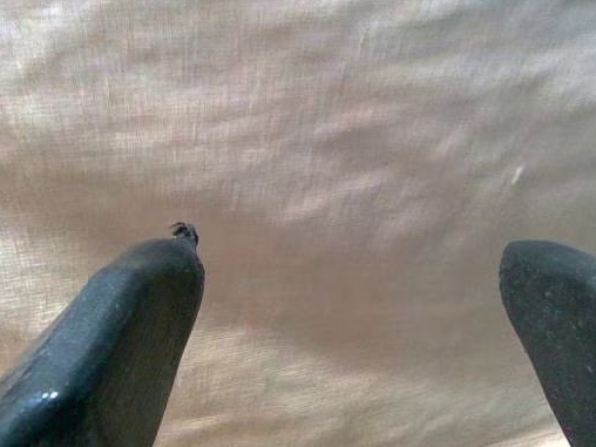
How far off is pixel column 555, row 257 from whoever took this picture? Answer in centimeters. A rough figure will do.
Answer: 8
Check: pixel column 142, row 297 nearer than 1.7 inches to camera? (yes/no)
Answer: no
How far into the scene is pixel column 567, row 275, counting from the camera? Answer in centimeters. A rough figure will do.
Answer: 8
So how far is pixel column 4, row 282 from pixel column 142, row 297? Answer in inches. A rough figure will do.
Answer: 5
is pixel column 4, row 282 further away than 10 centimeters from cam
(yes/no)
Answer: yes
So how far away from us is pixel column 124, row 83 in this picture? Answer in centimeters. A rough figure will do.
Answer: 14
